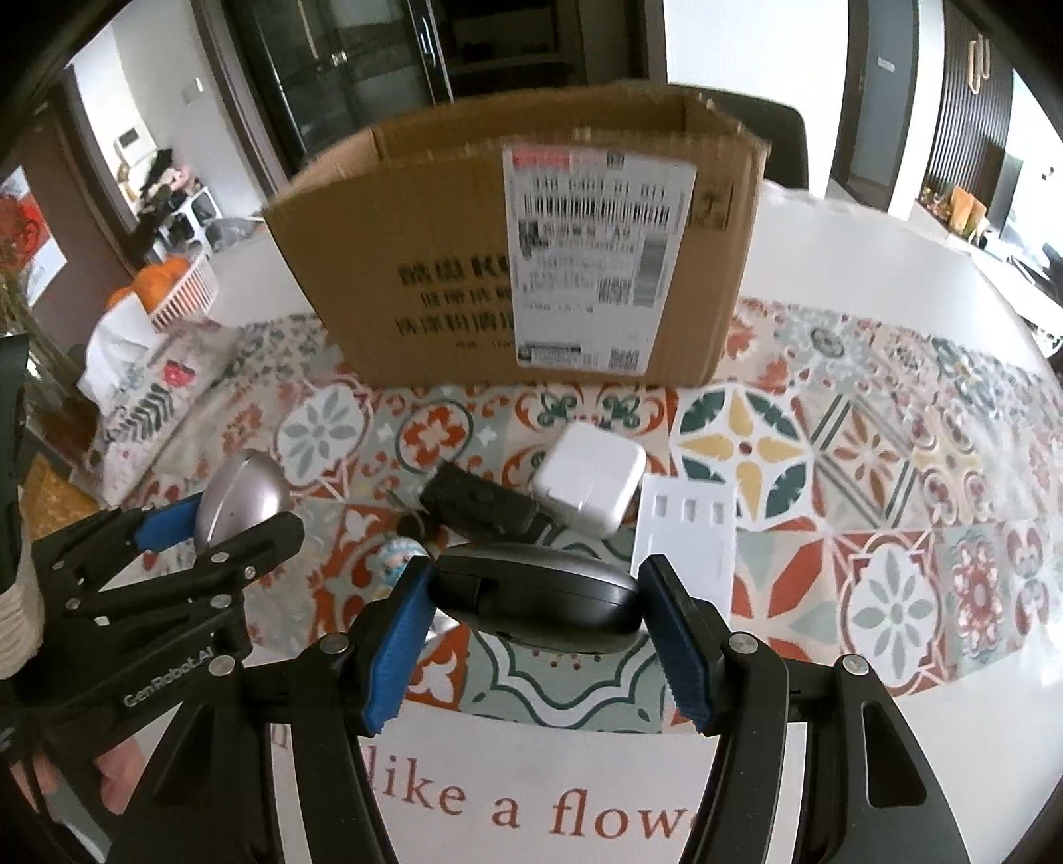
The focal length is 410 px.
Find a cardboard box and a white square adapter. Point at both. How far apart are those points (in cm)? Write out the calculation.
Cardboard box: pixel (389, 232), depth ≈ 15.8 cm
White square adapter: pixel (584, 481), depth ≈ 18.6 cm
Gap across the image ≈ 14.4 cm
Depth gap = 18.6 - 15.8 = 2.8 cm
Total distance = sqrt(gap across the image^2 + depth gap^2) = sqrt(14.4^2 + 2.8^2) = 14.7 cm
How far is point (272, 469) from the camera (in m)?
0.153
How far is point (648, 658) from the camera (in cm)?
16.8
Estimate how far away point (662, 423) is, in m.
0.231
